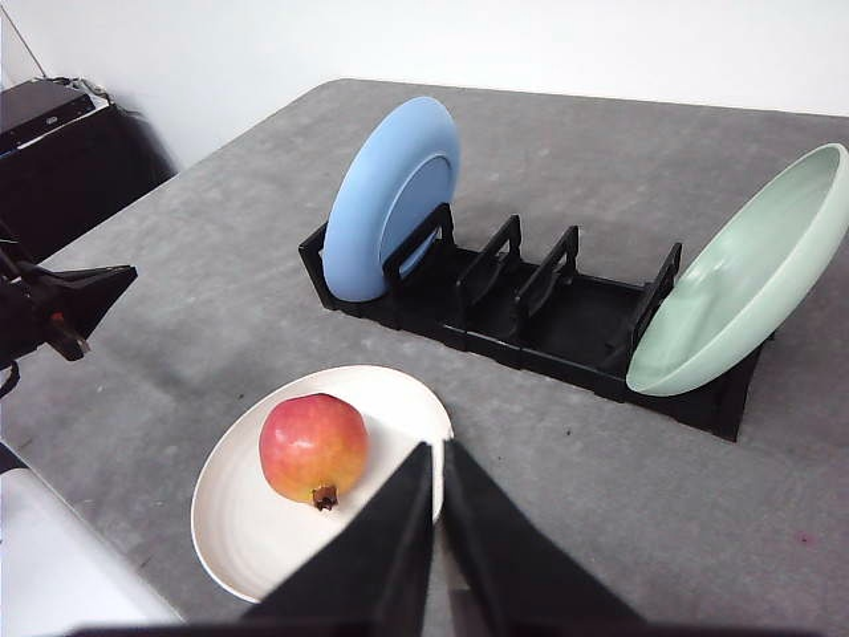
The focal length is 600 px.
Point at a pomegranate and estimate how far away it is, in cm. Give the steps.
Pixel: (313, 437)
Opposite edges: (295, 501), (330, 396)
Apparent size = sqrt((330 - 295)^2 + (501 - 396)^2) = 111 px
Real size ≈ 7.6 cm
Depth = focal length * real size / apparent size = 600 * 7.6 / 111 = 41.1 cm
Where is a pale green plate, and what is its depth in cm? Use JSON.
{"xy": [771, 252], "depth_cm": 43.1}
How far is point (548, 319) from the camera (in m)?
0.54
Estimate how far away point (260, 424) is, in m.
0.50
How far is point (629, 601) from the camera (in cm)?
35.9
